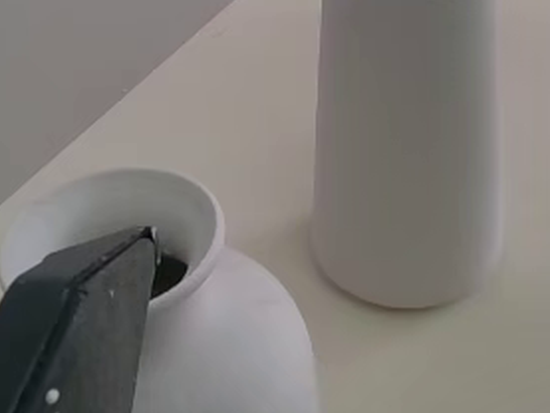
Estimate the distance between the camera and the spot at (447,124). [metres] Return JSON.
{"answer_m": 0.266}
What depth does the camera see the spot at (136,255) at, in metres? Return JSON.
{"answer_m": 0.097}
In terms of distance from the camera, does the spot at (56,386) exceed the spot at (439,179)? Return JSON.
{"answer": false}
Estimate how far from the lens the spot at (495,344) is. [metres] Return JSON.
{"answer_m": 0.298}
